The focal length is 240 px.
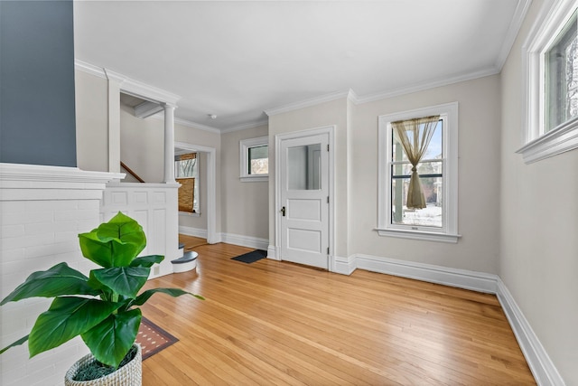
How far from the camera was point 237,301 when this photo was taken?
2.52 m

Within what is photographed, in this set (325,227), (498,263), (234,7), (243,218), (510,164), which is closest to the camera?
(234,7)

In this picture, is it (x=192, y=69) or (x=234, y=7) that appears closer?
(x=234, y=7)

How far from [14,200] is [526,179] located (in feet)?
10.7

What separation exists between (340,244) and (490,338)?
180cm

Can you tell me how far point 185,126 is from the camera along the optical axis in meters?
4.68

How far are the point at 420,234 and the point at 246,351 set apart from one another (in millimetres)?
2490

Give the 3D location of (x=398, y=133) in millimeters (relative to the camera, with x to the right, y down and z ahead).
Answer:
(1509, -820, 3271)

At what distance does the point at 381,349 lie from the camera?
1.76 m

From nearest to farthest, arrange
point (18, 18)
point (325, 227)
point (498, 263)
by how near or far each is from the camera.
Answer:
point (18, 18)
point (498, 263)
point (325, 227)

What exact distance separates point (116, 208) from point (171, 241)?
0.82m

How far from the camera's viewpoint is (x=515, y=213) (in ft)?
6.74

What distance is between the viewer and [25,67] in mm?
1272

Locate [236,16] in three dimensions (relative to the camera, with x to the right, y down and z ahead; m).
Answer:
(-0.42, -1.40, 1.90)

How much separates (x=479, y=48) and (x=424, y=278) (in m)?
2.62

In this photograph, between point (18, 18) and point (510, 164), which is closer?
point (18, 18)

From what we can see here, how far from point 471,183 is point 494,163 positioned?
30 centimetres

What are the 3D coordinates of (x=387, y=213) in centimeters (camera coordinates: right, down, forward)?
(139, 29, 334)

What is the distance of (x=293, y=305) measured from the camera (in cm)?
245

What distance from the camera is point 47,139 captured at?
135cm

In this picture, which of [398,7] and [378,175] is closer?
[398,7]

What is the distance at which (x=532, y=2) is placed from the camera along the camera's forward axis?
167cm

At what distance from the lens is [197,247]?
482cm
